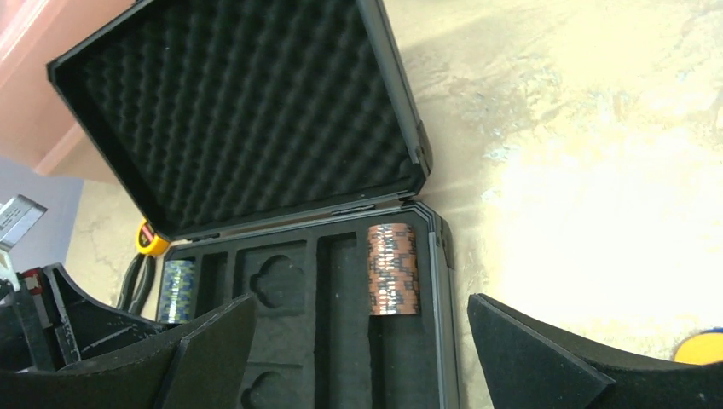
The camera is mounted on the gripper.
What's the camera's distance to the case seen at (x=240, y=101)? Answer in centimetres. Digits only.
32.4
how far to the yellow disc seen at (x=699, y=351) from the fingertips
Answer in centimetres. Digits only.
22.7
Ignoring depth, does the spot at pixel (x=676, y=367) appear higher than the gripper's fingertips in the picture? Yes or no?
no
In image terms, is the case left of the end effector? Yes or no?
yes
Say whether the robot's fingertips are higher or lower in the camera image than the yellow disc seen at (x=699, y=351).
higher
